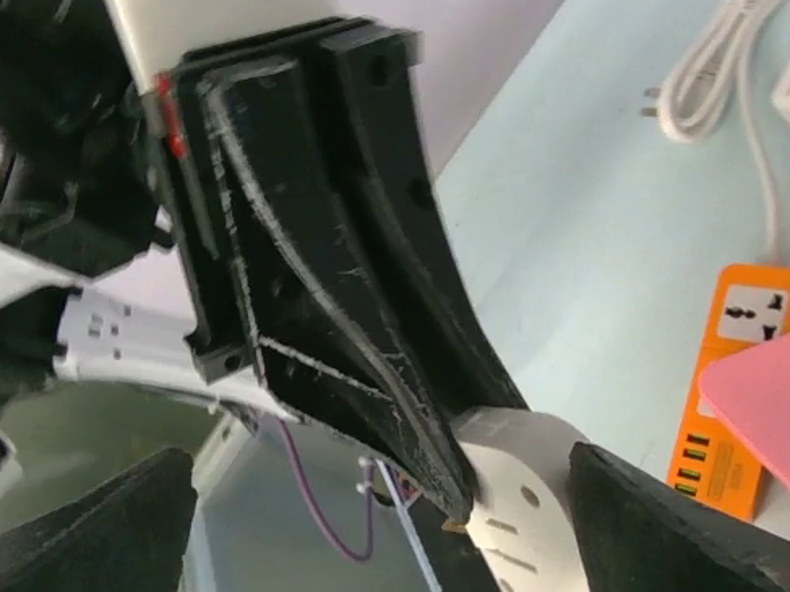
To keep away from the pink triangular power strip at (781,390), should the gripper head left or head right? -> Left.
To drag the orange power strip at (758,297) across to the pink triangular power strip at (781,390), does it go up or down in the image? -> Down.
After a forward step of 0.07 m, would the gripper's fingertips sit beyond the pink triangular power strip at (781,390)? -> No.
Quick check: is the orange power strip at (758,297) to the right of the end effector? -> Yes.
